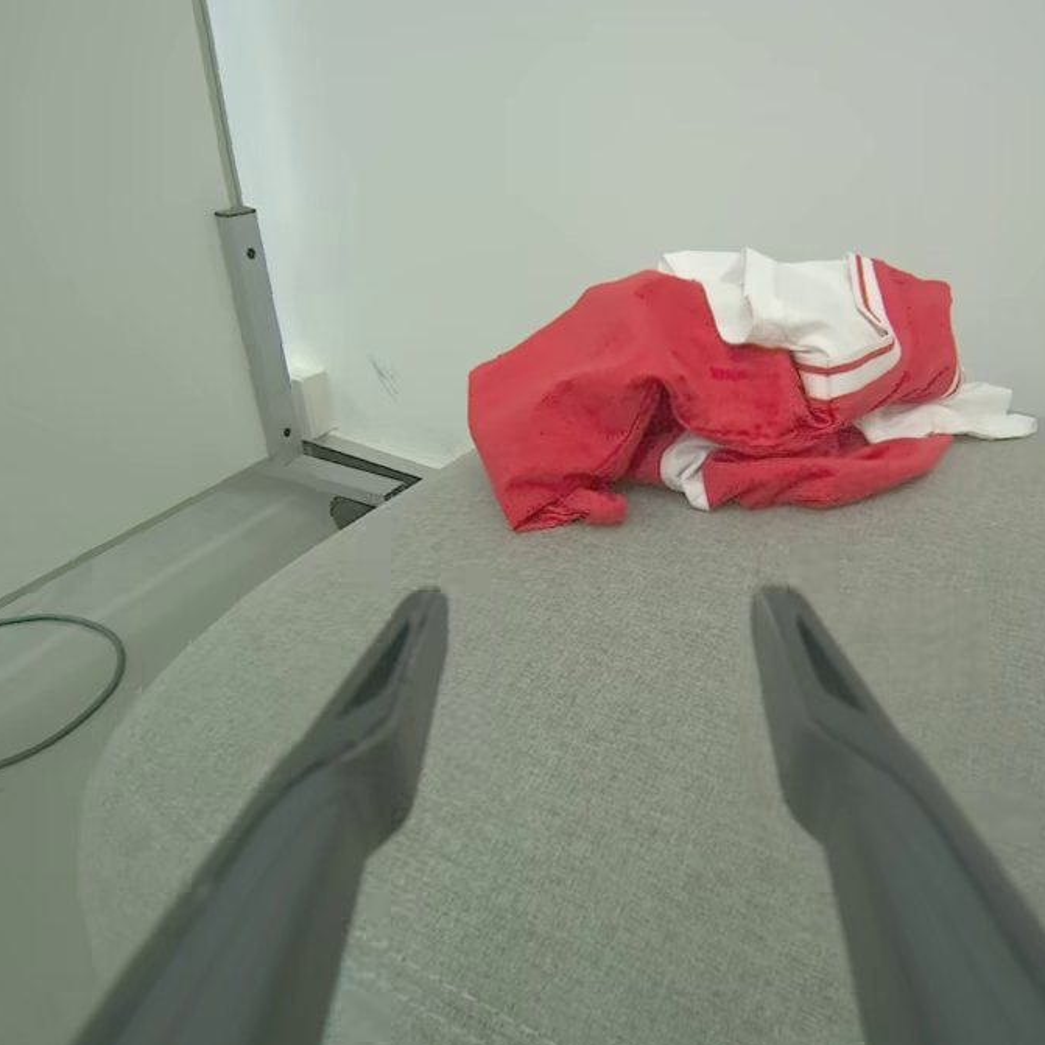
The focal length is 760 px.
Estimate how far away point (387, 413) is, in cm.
102.6
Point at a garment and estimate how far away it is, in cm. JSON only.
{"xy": [704, 382], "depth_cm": 35.1}
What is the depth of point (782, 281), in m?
0.36
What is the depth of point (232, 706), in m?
0.29
